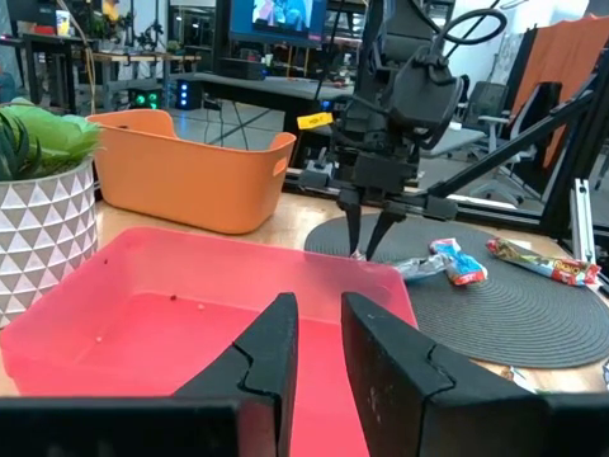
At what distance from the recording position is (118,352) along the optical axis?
31.6 cm

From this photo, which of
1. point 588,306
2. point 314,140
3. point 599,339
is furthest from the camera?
point 314,140

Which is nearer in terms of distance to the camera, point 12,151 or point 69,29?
point 12,151

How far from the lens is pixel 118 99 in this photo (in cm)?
419.5

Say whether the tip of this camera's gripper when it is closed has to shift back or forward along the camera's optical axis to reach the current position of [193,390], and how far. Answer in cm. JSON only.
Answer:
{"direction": "back", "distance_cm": 5.1}

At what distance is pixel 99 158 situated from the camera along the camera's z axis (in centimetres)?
54.2

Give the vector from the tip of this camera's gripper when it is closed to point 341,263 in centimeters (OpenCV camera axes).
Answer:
(3.0, 1.2, 26.8)

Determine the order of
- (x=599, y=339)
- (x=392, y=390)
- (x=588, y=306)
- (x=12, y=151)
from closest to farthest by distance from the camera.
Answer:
(x=392, y=390) → (x=12, y=151) → (x=599, y=339) → (x=588, y=306)

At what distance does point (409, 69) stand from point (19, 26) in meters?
4.228

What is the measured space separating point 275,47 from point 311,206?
89.5 centimetres

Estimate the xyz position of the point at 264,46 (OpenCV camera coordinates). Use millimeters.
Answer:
(-130, -584, 1315)

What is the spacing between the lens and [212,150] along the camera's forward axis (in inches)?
19.60

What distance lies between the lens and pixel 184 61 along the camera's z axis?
14.539 feet

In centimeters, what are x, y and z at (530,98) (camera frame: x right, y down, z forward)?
(185.0, -106.6, 347.3)

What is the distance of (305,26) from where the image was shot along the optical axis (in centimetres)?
145.7

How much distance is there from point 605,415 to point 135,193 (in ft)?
1.921

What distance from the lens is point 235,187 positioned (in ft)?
1.711

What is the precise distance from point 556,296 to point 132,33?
4.454 meters

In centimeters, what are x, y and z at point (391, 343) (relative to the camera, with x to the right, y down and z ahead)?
(1.6, 2.1, 7.6)

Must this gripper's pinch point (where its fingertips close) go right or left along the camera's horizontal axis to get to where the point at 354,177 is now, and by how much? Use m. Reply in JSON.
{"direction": "right", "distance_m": 0.047}

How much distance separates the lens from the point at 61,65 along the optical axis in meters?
3.526

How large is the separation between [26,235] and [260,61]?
1.133 m

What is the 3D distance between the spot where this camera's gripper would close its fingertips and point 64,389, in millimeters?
191

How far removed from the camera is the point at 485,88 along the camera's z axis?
15.395ft

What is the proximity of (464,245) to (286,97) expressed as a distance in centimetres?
77.8

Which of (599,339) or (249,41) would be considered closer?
(599,339)
